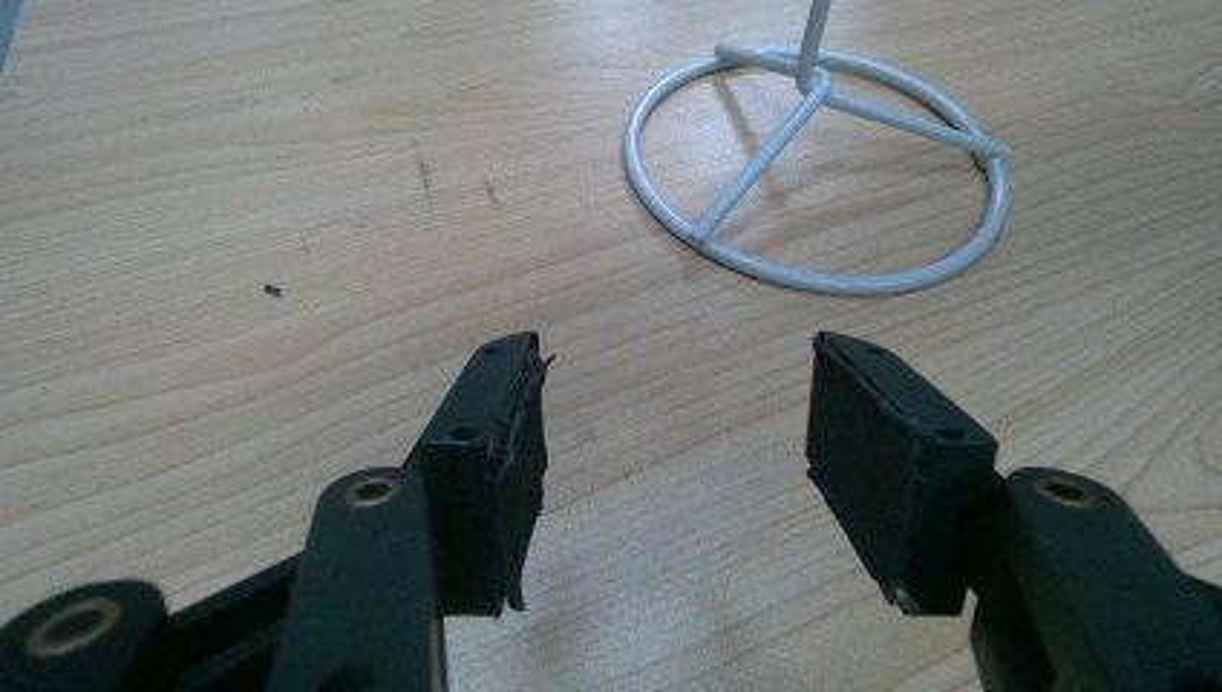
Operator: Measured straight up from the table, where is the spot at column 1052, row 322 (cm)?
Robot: 0 cm
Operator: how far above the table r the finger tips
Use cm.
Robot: 5 cm
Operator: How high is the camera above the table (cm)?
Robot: 15 cm
